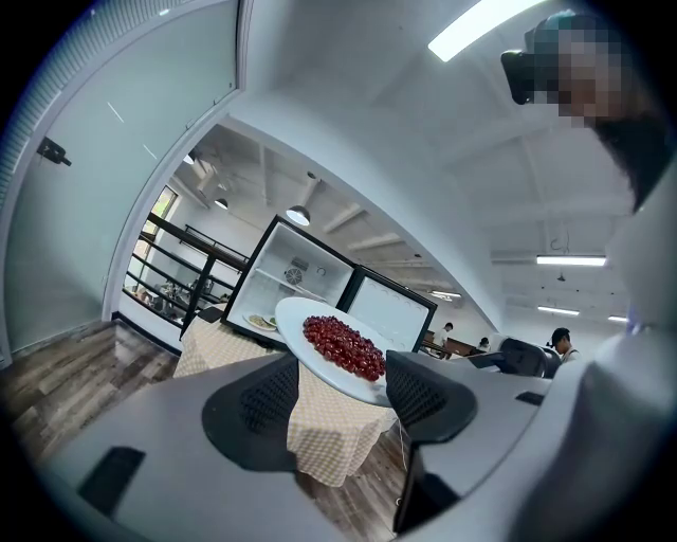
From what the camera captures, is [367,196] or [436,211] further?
[436,211]

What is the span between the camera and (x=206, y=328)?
0.467 m

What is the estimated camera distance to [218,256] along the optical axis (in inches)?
43.83

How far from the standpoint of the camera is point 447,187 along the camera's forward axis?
2260 millimetres

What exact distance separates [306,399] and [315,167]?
5.878ft

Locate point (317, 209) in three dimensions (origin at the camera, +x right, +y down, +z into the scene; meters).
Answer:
(-0.671, -1.923, 4.661)

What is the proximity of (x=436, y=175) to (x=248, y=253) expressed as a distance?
5494 millimetres

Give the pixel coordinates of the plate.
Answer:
(297,330)

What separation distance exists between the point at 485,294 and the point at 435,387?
4.445 meters

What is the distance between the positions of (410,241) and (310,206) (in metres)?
3.623

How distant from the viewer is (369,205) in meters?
1.708

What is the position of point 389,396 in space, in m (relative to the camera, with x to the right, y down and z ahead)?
(0.031, 0.077, 0.082)

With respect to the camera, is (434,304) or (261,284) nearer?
(434,304)

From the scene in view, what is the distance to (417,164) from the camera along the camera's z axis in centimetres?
197.2

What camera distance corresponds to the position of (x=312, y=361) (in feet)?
0.284

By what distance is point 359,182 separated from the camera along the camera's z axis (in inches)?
62.41

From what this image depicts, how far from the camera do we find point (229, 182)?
403.5 cm

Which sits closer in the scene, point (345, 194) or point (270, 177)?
point (345, 194)
